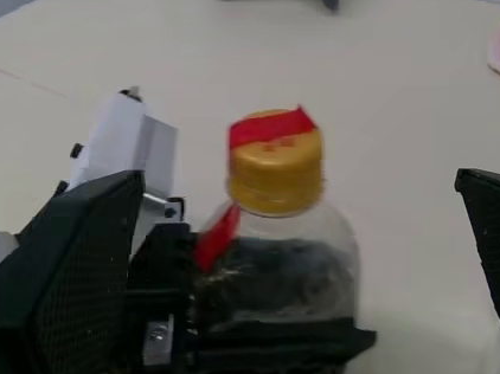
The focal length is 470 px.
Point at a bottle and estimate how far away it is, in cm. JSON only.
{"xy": [279, 256], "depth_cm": 15.1}
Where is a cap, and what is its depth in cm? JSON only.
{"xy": [276, 173], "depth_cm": 12.7}
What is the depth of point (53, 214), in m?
0.073
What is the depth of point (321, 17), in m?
0.571
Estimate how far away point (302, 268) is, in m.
0.153
